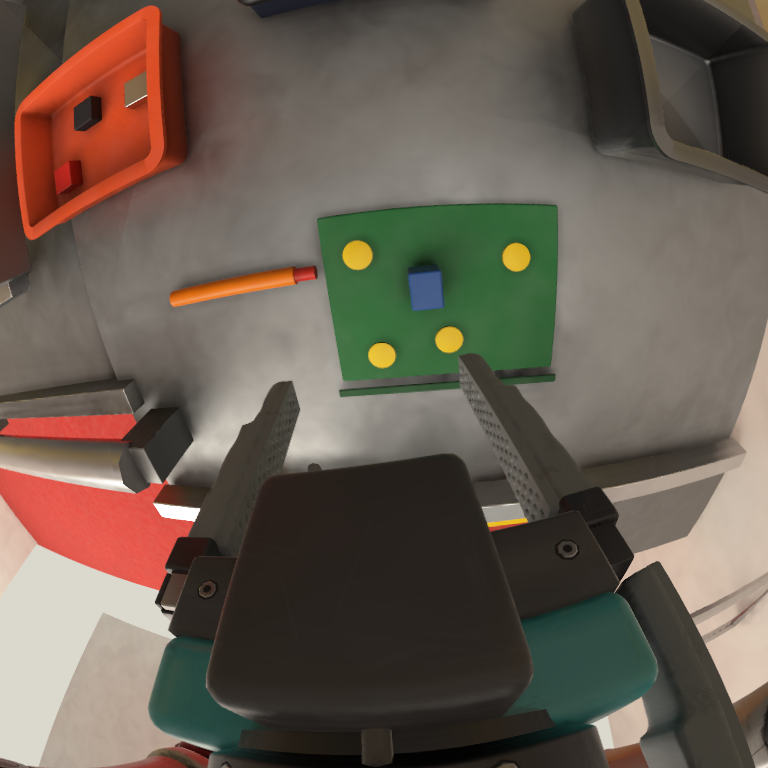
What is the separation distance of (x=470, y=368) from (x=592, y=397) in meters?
0.263

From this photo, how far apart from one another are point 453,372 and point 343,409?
116 mm

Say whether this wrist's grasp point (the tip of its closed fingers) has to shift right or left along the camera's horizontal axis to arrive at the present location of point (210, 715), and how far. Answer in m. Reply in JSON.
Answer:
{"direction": "left", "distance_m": 0.022}

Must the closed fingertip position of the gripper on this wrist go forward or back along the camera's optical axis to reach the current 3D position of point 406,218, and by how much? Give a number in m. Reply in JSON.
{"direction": "forward", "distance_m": 0.087}

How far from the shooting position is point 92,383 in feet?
1.179

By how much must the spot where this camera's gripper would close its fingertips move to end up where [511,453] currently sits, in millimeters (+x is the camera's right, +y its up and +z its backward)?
(42, -22, 67)

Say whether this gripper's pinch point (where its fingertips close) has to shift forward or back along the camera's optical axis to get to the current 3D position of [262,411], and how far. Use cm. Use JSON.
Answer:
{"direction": "back", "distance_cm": 2.9}

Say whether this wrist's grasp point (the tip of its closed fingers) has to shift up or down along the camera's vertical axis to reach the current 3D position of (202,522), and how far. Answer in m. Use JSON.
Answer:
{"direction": "down", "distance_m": 0.039}

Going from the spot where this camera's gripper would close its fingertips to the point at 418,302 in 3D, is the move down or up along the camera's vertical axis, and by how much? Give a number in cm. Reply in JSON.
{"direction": "up", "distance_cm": 6.1}

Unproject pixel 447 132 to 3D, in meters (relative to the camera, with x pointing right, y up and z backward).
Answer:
(0.050, 0.199, -0.226)

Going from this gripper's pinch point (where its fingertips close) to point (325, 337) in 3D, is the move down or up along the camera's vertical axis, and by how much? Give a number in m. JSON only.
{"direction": "up", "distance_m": 0.042}

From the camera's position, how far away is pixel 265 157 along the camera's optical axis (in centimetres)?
23.9

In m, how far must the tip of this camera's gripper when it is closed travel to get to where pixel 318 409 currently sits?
0.198

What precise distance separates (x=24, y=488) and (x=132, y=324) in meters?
3.875

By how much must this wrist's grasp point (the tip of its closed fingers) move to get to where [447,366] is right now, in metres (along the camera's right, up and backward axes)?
(0.061, 0.015, -0.147)

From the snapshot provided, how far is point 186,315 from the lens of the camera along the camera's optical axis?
310 mm

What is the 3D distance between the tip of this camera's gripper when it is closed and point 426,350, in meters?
0.149

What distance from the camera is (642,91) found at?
12.8 centimetres

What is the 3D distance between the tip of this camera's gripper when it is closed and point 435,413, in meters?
0.192

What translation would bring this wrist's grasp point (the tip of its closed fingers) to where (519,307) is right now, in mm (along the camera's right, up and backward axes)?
(121, 66, -116)
